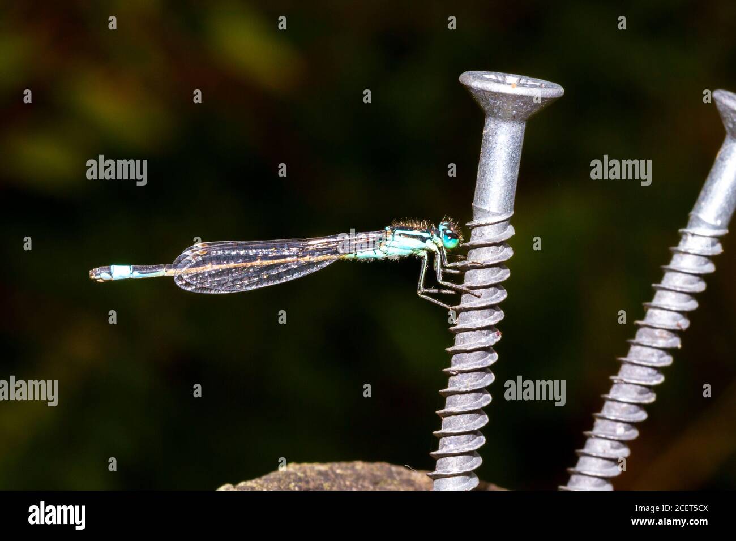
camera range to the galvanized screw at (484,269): 8.7 cm
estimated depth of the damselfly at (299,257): 12.0 cm
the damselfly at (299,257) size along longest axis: 3.6 cm
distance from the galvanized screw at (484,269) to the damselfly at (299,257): 3.6 cm
